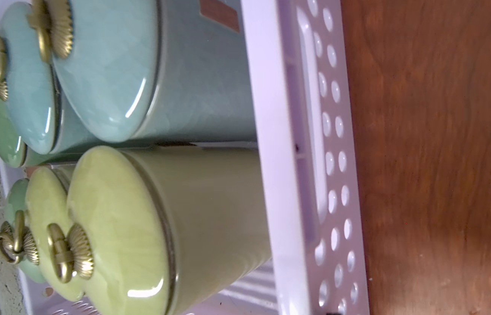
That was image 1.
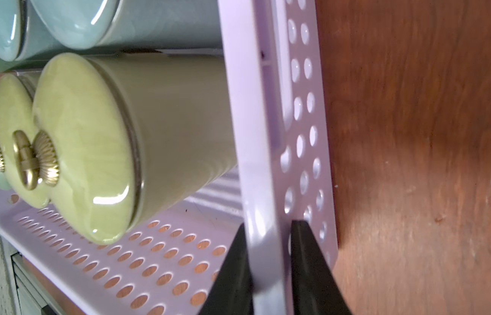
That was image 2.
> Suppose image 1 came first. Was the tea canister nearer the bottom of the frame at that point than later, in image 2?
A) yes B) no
A
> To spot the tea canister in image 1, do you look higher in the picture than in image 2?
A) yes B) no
B
